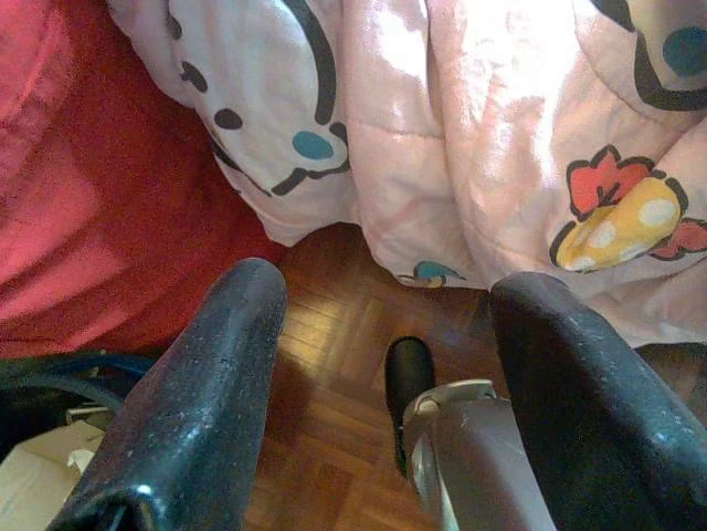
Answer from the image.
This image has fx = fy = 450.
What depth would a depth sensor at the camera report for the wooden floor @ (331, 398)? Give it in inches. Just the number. 25.6
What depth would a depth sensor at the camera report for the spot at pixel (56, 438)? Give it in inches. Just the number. 18.5
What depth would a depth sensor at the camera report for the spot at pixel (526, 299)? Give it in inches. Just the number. 3.4
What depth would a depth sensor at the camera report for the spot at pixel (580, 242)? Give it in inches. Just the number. 9.3
